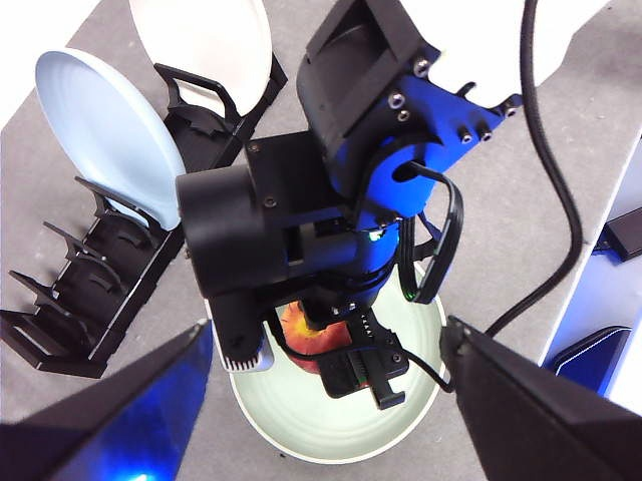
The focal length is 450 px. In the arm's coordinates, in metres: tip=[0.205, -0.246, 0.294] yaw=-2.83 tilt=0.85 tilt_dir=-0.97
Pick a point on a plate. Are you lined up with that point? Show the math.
Plate: at (116, 140)
Going straight down, the gripper lands at: (437, 414)
Gap right in the image ≈ -0.294 m
Gap up in the image ≈ 0.272 m
Image right, in the arm's axes = (cos(yaw), sin(yaw)) = (cos(-2.83), sin(-2.83)) = (-0.952, -0.307)
Image up, in the arm's axes = (-sin(yaw), cos(yaw)) = (0.307, -0.952)
Move = gap right × image right + gap up × image up = -0.294 × (-0.952, -0.307) + 0.272 × (0.307, -0.952) = (0.363, -0.169) m
Target = tip + move = (0.205, -0.246) + (0.363, -0.169) = (0.568, -0.415) m
Distance to move = √(0.363² + (-0.169)²) = 0.400 m
Lined up (within 0.02 m)? 0.400 ≥ 0.02, so no
